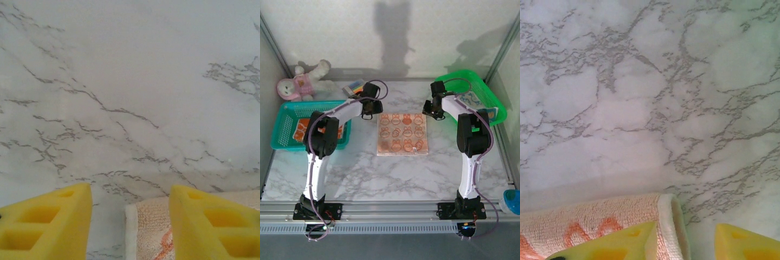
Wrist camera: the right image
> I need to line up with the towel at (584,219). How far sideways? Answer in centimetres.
My estimate is 5.5 centimetres left.
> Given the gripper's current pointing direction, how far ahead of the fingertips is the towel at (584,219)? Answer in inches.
1.1 inches more.
